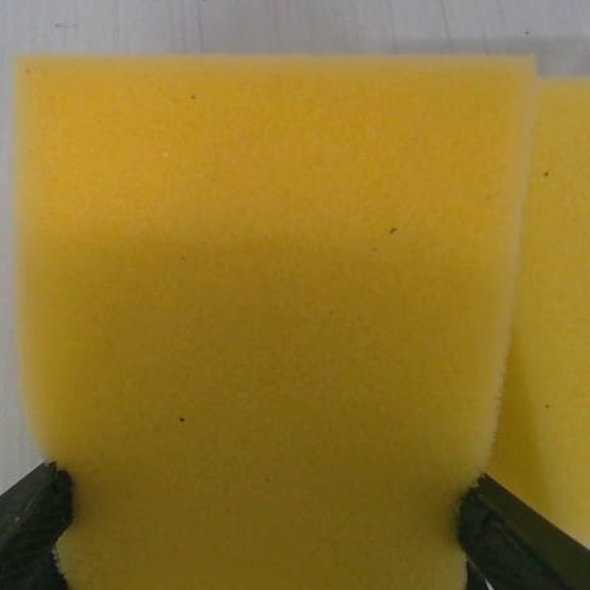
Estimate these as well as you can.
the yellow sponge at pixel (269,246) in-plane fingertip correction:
1 mm right, 46 mm up
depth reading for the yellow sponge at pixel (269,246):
68 mm
